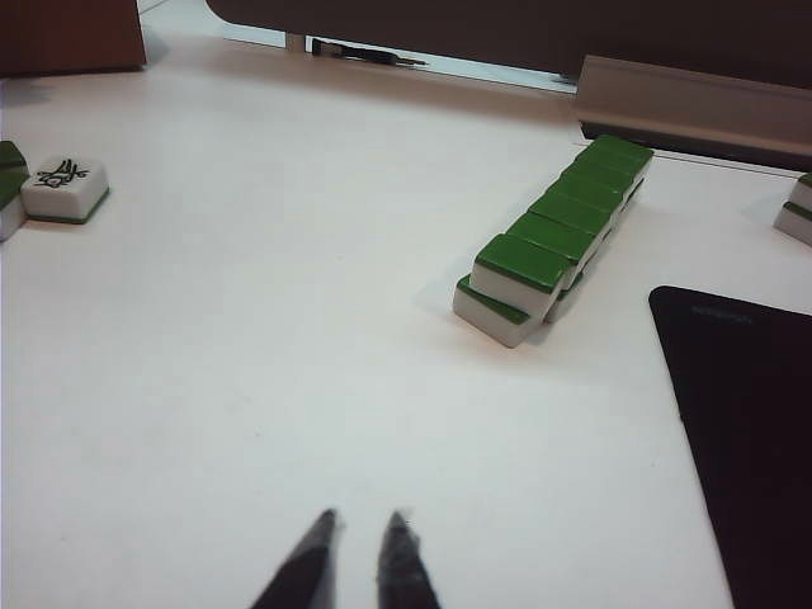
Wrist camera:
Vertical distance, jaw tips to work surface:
11.4 cm
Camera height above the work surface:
20.3 cm
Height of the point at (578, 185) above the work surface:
4.5 cm
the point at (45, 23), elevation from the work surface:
4.7 cm
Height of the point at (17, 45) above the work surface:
3.0 cm
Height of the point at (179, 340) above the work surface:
0.0 cm
